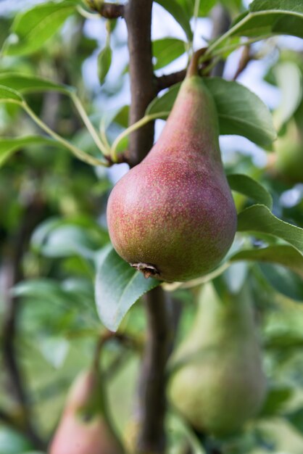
Q: distance between the green leaf at 228,109 and the leaf stem at 62,140 in cm? Leave out the unit. Answer: 9.5
Can you tell how far point 197,367 is from the camera in cm? Leave out the unit. Answer: 58.8
The green pear in background at 220,366 nearer to the lens than the pear at 177,195? Answer: no
What's the range from the camera to the leaf stem at 62,140 in cm? Leave out the unit. Answer: 44.5
The green leaf at 228,109 or the thin twig at 243,61: which one is nearer the camera? Answer: green leaf
What's farther from the viewpoint: point 164,146 or point 35,85? Answer: point 35,85
From where this photo was taken, how far away is point 186,104 in cm? Leave out the unit. Answer: 39.0
